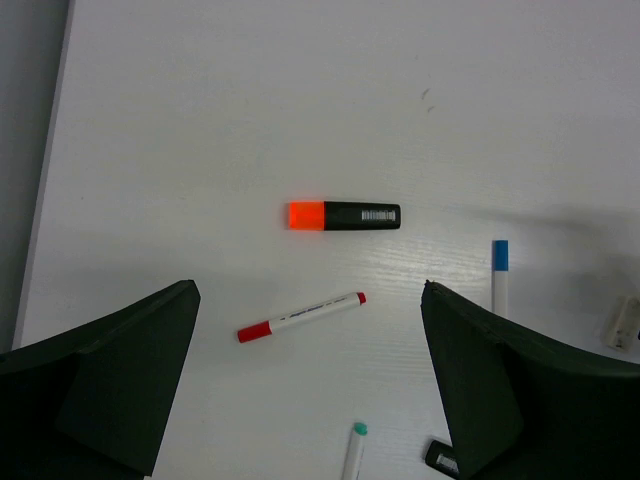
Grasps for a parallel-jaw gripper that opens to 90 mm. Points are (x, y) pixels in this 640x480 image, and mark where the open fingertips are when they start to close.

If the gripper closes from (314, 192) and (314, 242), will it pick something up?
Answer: Yes

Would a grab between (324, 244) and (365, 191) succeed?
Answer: Yes

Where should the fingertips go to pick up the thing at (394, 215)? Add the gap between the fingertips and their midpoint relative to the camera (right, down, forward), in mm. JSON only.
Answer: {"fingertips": [[344, 192], [345, 242]], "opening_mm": 48, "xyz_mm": [20, -22, 372]}

